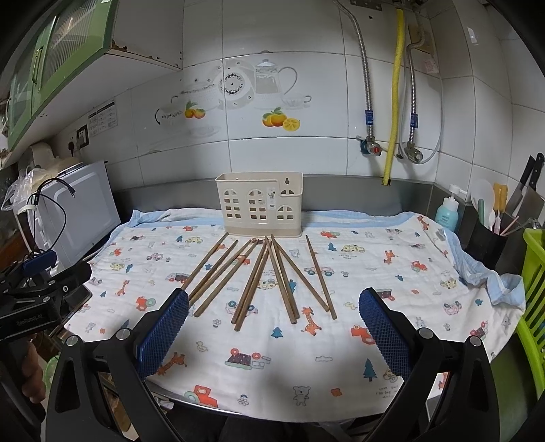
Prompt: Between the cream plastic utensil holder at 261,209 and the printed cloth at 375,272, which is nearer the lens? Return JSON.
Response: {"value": "printed cloth"}

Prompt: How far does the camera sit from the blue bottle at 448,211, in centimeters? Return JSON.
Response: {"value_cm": 39.7}

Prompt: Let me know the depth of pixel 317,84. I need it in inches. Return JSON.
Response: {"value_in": 17.5}

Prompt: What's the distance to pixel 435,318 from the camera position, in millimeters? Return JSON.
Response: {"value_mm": 246}

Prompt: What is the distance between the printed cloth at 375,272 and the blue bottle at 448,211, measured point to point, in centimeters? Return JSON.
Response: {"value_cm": 28.9}

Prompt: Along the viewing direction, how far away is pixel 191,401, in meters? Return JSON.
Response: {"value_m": 0.176}

